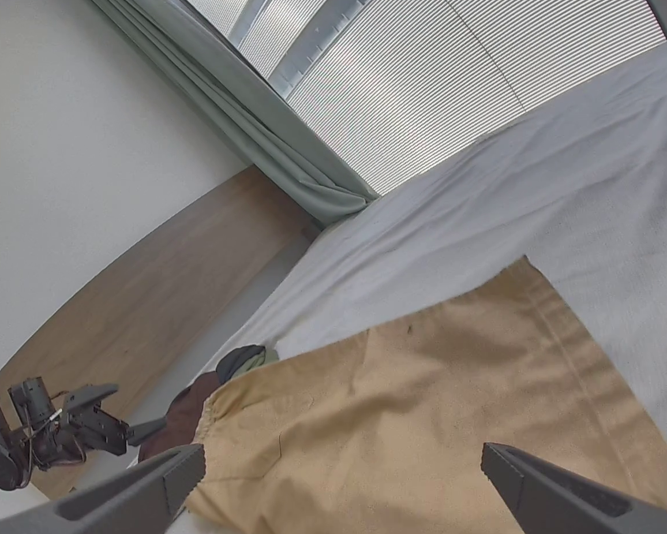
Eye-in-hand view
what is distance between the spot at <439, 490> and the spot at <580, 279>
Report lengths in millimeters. ~193 mm
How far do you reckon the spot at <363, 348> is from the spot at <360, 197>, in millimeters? roughly 1022 mm
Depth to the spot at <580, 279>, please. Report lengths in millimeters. Roughly 197 mm.
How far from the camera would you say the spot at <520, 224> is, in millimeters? Roughly 325 mm from the viewpoint.
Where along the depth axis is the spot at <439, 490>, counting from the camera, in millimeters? Around 132 mm.
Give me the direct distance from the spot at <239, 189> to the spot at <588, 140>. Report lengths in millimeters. Roughly 1239 mm.
